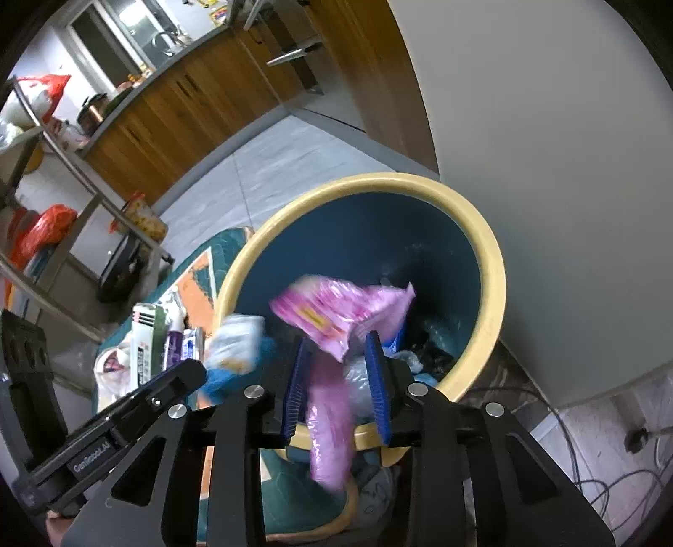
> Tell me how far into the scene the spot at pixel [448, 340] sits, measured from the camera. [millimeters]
331mm
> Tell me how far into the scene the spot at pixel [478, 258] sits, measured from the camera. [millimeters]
169mm
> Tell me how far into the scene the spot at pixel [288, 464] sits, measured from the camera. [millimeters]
168mm
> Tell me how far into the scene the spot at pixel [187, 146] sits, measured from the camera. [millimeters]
1245mm
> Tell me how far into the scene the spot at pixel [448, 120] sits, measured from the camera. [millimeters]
179mm
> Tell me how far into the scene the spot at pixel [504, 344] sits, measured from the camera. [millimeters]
336mm
